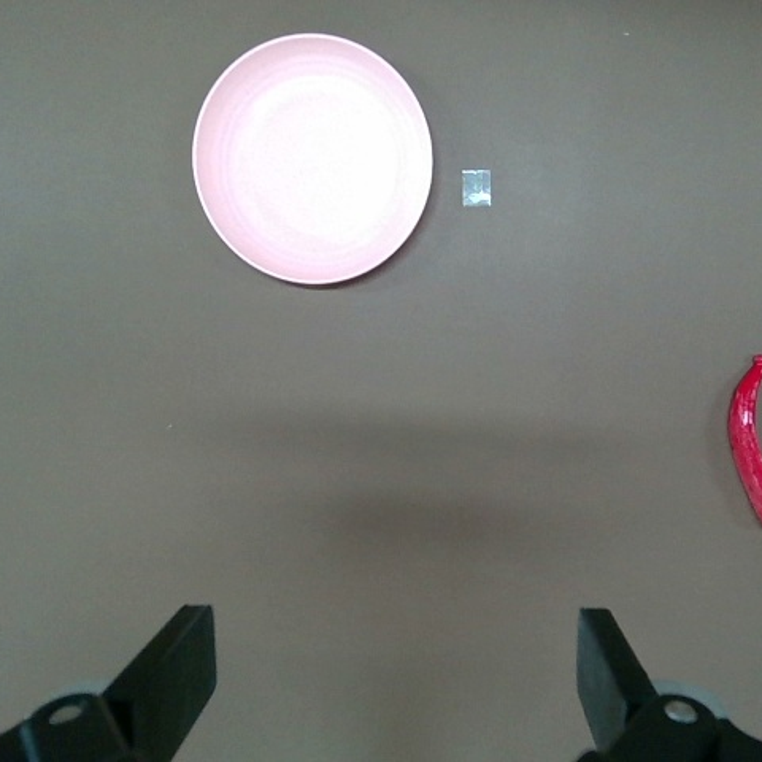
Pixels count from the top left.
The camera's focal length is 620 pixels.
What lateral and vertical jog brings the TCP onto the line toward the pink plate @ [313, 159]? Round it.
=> 9 cm to the left, 22 cm up
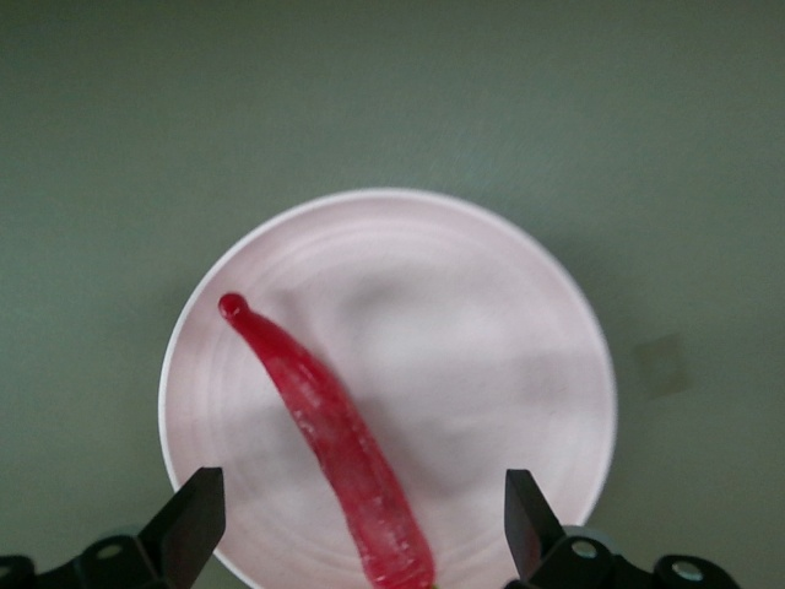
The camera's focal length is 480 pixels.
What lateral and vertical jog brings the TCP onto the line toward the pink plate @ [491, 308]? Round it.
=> 5 cm to the right, 5 cm up
